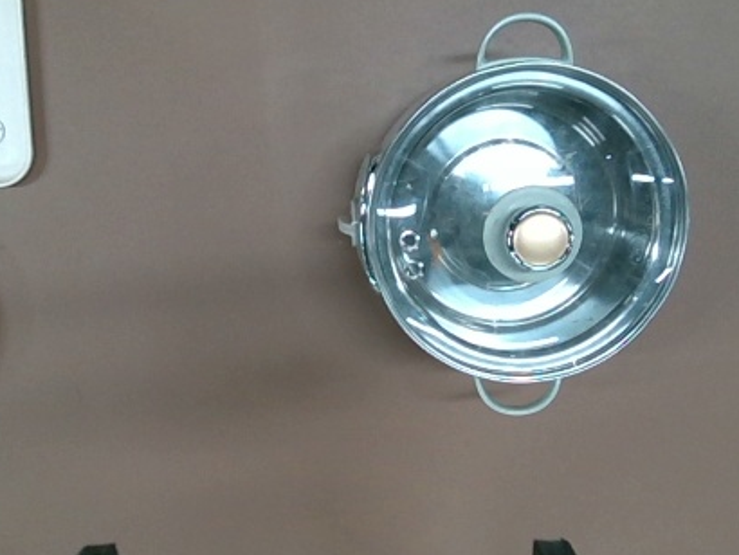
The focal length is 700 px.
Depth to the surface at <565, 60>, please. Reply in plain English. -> I'd say 521 millimetres.
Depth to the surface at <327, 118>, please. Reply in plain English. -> I'd say 642 millimetres.
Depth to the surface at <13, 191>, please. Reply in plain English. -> I'd say 661 millimetres.
